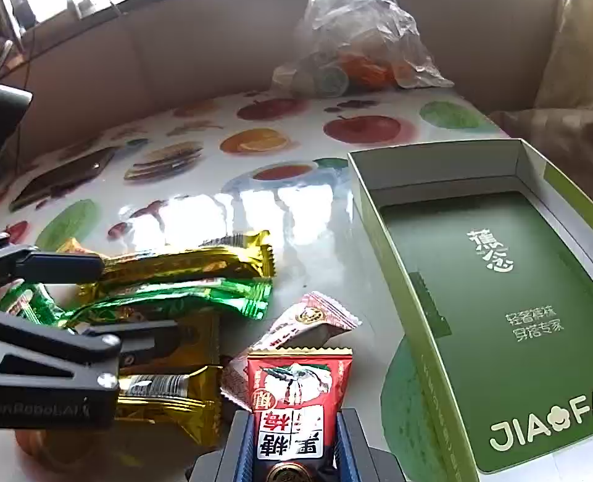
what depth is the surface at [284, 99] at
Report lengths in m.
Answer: 0.513 m from the camera.
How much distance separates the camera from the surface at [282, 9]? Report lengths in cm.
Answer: 53.3 cm, roughly.
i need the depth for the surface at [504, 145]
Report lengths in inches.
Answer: It's about 10.3 in away.
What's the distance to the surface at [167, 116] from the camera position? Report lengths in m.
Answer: 0.562 m, roughly.
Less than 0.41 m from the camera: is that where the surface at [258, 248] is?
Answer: Yep
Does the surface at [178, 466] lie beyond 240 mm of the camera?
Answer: Nope
